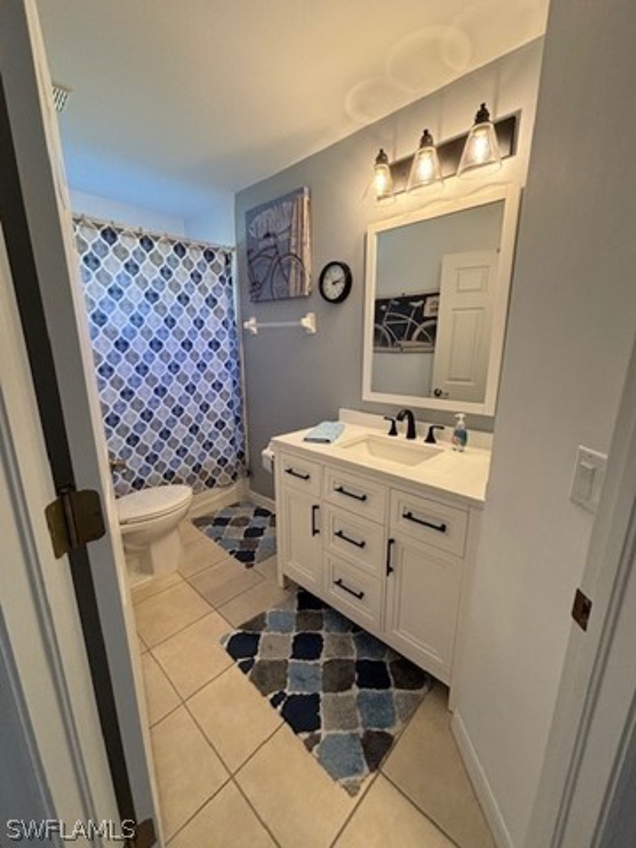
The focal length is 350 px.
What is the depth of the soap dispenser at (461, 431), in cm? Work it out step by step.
Edges: (460, 412), (460, 450)
Physical span ≈ 17.2 cm
Span in pixels = 450 − 412 = 38 px
Distance = focal length × physical span / span in pixels = 350 × 17.2 / 38 = 158.4 cm
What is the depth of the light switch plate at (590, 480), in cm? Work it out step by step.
Edges: (593, 449), (583, 508)
Physical span ≈ 11.8 cm
Span in pixels = √((593 − 583)² + (508 − 449)²) = 60 px
Distance = focal length × physical span / span in pixels = 350 × 11.8 / 60 = 68.8 cm
